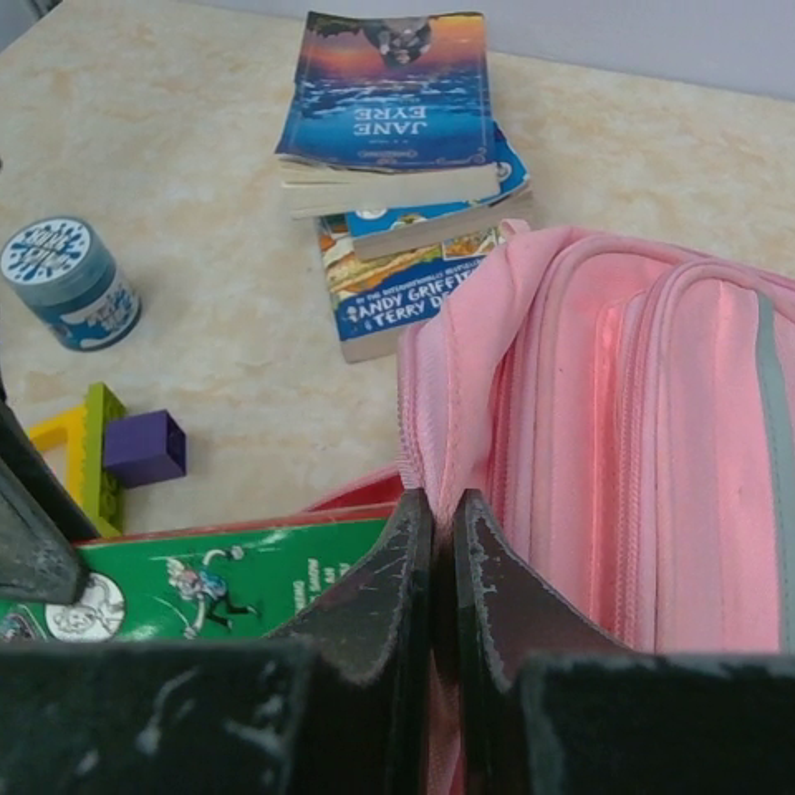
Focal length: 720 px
Question: As seen in the photo, which lies farther from the camera: the blue round tin at [70, 282] or the bag at [759, 466]? Tell me briefly.
Answer: The blue round tin.

Question: Could you tell me whether the blue round tin at [70, 282] would fit into a gap 4 cm wide? Reply YES or NO.
Answer: NO

